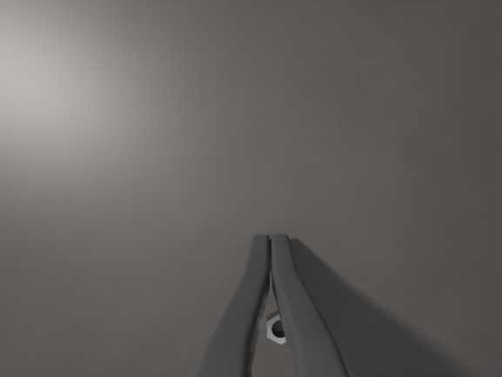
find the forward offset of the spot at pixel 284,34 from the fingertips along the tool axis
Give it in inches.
1.8
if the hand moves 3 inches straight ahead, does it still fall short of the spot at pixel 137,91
no
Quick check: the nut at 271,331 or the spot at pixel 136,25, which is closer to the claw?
nut at 271,331
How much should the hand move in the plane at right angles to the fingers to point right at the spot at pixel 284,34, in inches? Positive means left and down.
(-0.3, -3.5)
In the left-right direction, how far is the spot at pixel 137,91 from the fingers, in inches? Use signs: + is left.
+2.4
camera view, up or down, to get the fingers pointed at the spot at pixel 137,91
up
